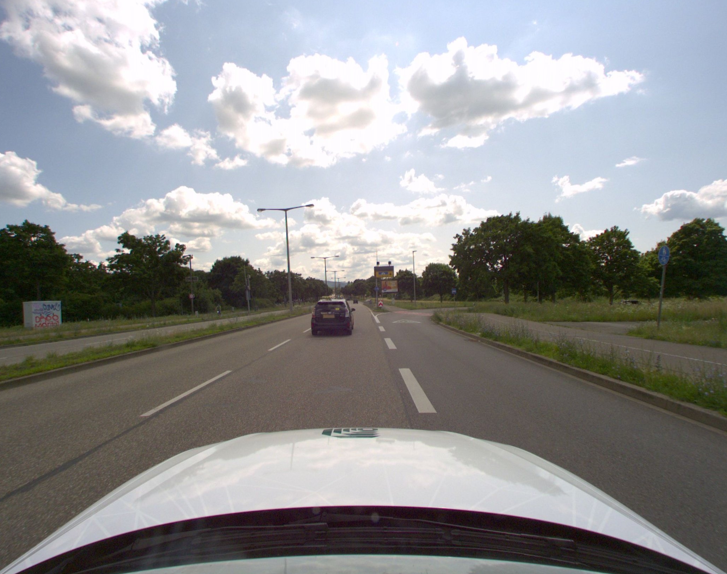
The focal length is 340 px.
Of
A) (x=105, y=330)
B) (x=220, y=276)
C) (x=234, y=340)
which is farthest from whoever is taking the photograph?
(x=220, y=276)

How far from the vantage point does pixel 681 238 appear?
174ft

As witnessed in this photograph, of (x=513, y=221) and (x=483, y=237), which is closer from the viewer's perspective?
(x=483, y=237)

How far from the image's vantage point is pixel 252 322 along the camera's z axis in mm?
19585

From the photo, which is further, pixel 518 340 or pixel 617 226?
pixel 617 226

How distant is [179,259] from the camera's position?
46.4 metres

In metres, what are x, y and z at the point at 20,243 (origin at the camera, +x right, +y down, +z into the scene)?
(-39.75, -4.91, 37.54)

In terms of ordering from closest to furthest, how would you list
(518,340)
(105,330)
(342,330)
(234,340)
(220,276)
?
(518,340) < (234,340) < (342,330) < (105,330) < (220,276)

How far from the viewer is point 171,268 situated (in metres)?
45.1

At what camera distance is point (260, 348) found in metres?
10.3

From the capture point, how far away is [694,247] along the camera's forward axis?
169 feet

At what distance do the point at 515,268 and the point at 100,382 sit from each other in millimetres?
42326

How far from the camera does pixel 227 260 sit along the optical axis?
75.7 meters

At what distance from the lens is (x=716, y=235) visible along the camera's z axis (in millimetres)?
50375

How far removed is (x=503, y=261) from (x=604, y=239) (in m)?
17.3

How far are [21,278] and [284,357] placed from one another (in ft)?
158

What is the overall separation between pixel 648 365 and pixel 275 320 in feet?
68.9

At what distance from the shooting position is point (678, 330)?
10.6 m

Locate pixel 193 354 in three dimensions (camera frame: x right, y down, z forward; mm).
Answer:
(-4854, 1904, 9408)

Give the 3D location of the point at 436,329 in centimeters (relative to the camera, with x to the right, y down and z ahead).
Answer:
(347, 207, 1673)

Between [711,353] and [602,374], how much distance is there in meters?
3.71

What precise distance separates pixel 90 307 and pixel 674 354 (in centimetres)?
5303

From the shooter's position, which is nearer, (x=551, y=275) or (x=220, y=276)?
(x=551, y=275)
